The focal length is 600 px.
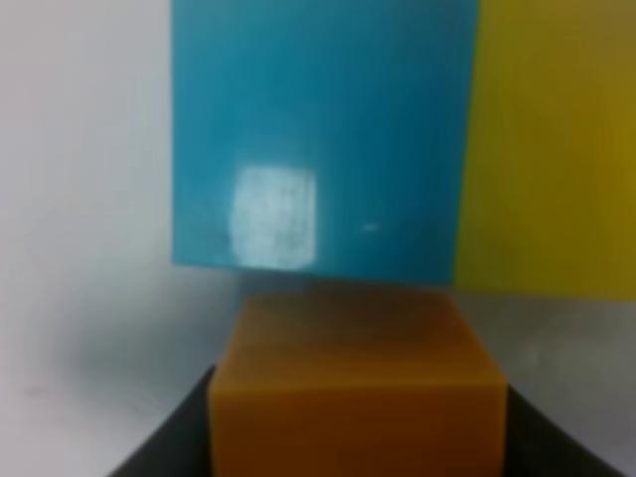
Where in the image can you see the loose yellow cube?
(552, 148)

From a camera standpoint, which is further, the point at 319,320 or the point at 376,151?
the point at 319,320

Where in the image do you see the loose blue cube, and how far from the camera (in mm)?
[318,130], 87 mm

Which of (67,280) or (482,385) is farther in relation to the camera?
(67,280)

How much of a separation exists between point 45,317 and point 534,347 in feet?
0.351

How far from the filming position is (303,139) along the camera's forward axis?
8.7 centimetres

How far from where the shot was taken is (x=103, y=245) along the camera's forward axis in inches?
5.21

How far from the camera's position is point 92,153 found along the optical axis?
5.07 inches

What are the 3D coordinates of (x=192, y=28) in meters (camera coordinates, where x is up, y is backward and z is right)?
(0.030, -0.085, -0.018)

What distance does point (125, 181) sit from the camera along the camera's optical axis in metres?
0.129

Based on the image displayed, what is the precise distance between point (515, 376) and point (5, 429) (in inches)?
4.60

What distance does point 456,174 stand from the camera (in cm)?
8.7

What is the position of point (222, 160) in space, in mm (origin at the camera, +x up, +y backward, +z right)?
(12, -88, -14)

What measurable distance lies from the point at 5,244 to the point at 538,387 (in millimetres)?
119

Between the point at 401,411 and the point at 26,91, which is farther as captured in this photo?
the point at 26,91

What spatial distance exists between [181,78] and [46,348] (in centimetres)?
8.2

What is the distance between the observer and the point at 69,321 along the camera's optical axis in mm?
136

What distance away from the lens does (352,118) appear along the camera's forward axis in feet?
0.282

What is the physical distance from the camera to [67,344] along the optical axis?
0.137 metres

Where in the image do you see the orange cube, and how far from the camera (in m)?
[355, 382], 0.091 m
